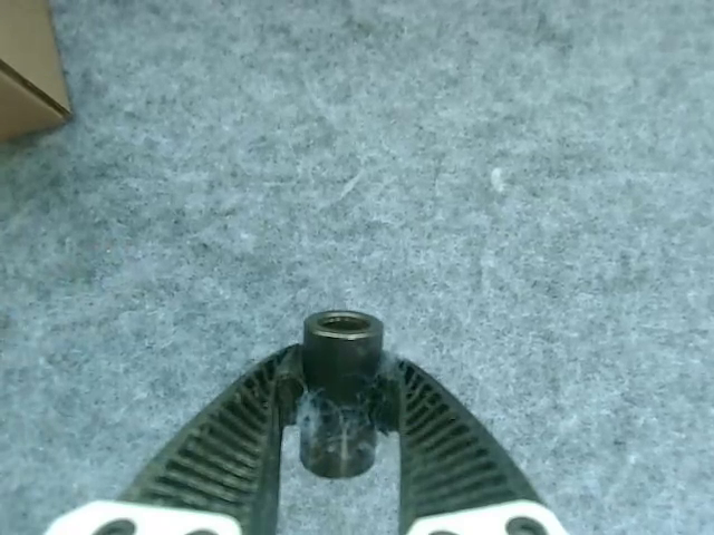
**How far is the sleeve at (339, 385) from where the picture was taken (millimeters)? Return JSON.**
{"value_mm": 111}

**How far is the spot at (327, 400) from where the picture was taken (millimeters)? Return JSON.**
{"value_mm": 112}

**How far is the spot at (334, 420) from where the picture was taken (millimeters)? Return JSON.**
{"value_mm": 112}

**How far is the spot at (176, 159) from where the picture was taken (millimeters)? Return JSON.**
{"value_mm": 193}

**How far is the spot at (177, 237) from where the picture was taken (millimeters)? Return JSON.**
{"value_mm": 187}

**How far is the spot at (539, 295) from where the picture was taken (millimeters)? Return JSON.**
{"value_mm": 176}

